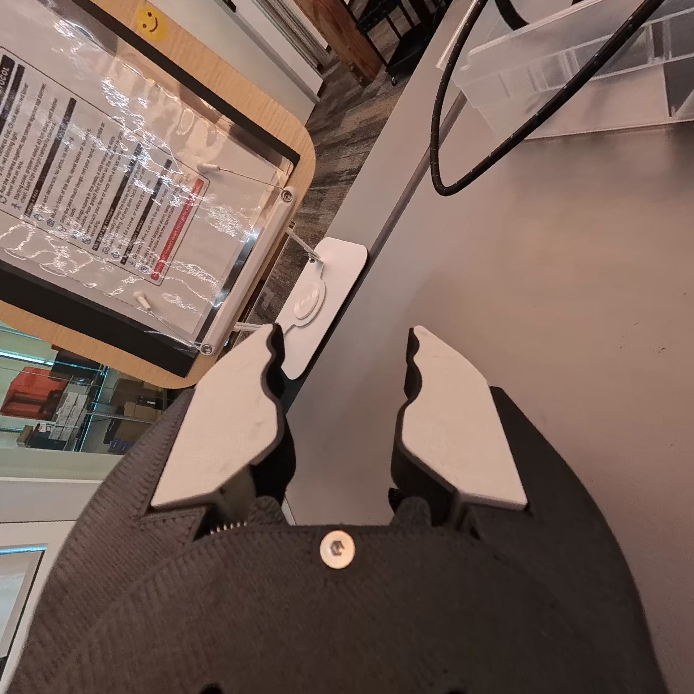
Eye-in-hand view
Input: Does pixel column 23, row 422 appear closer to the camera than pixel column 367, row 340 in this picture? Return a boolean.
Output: False
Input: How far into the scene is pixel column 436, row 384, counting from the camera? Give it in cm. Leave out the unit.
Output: 9.1
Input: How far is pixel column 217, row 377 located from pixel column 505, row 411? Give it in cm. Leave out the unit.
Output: 8.8
